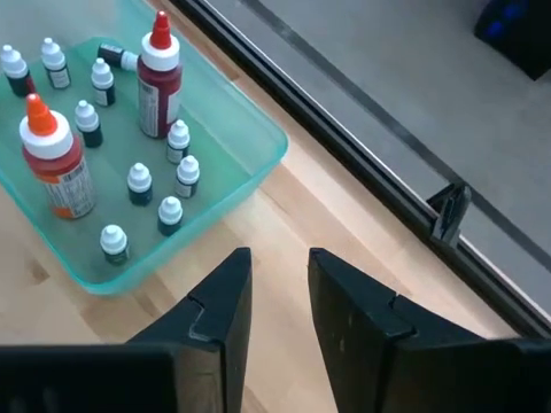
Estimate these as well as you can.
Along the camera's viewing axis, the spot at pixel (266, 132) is 0.308 m out.
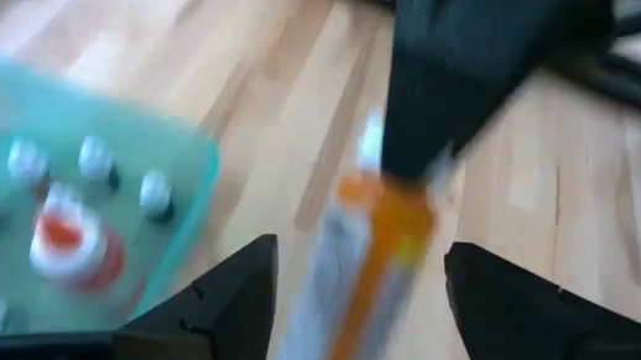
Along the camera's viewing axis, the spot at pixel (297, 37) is 0.410 m out.
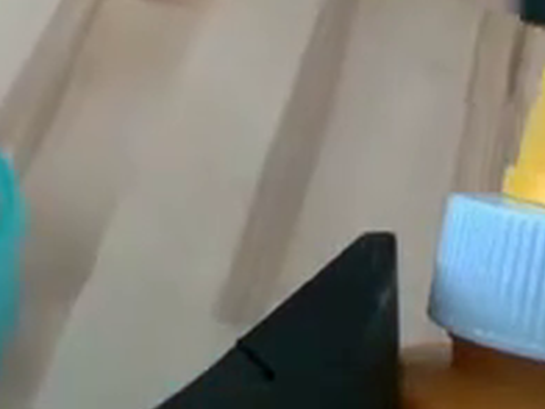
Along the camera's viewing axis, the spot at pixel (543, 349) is 0.087 m out.
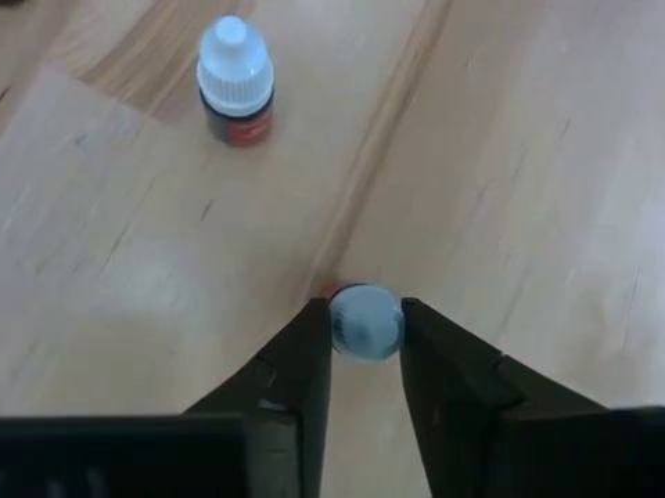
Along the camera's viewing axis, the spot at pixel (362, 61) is 0.143 m out.
